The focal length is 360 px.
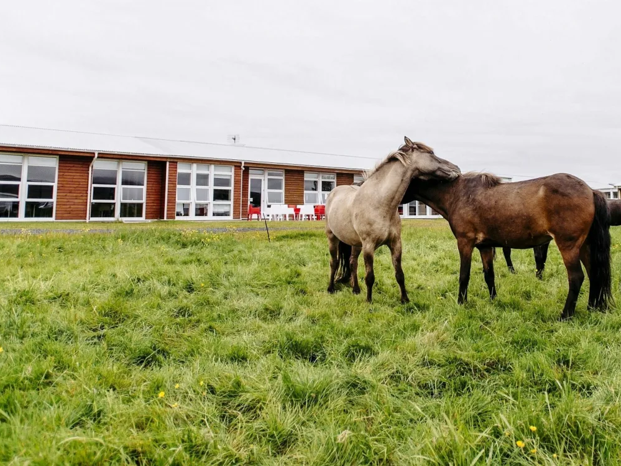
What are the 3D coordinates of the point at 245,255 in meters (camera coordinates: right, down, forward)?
(-1.35, 0.47, 7.45)

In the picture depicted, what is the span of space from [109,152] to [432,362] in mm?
19283

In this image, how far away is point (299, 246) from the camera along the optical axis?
899cm

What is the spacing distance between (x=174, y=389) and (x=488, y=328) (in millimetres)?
2986

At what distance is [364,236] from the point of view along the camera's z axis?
4957 millimetres

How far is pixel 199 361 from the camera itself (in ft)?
9.48

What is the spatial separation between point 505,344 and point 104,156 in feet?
65.6

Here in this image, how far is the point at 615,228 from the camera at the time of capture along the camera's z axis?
1575cm

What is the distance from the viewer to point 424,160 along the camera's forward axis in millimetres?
4938

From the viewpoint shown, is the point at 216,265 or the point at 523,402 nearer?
the point at 523,402

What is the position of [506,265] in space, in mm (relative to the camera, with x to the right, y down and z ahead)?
(3820, 631, 6992)

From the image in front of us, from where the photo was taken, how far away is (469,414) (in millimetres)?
2127

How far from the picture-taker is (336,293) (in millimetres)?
5273

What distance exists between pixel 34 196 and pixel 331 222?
58.3ft

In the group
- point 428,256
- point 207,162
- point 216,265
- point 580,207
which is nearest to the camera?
point 580,207

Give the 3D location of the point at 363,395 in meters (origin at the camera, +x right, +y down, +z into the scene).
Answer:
(0.36, 1.10, 2.44)

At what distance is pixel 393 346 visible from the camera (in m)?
3.20

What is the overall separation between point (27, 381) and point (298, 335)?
2.06 meters

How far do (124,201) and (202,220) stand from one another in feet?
13.7

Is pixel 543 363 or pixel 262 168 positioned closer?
pixel 543 363

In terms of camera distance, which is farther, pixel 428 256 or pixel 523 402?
pixel 428 256

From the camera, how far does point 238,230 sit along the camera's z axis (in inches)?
502

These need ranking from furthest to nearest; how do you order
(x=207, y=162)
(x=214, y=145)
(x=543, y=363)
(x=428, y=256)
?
(x=214, y=145)
(x=207, y=162)
(x=428, y=256)
(x=543, y=363)
